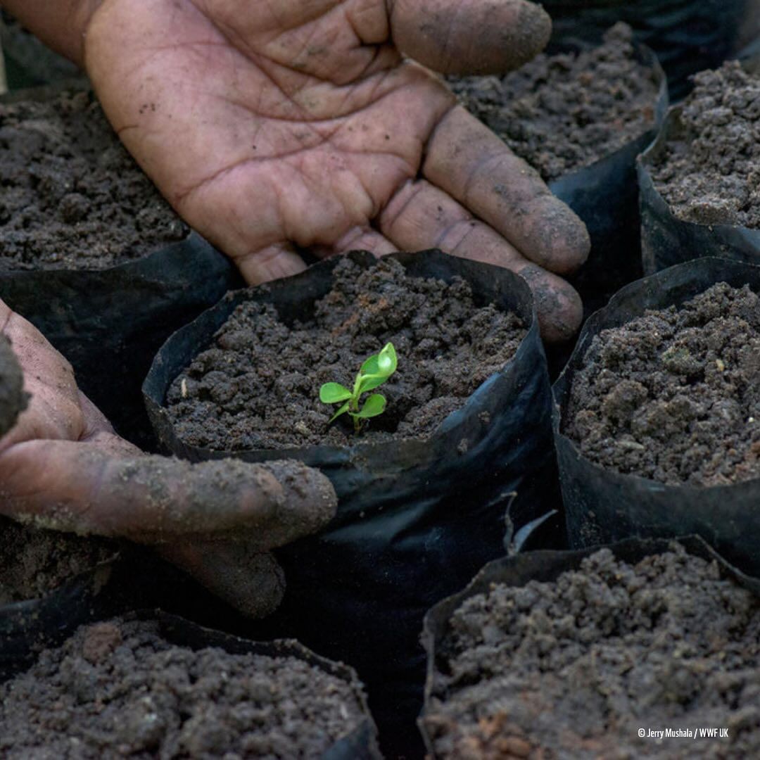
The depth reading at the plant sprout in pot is 44.1 cm.
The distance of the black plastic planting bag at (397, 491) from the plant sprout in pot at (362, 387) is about 3.4 cm.
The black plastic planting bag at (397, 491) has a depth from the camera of 42.6 cm.
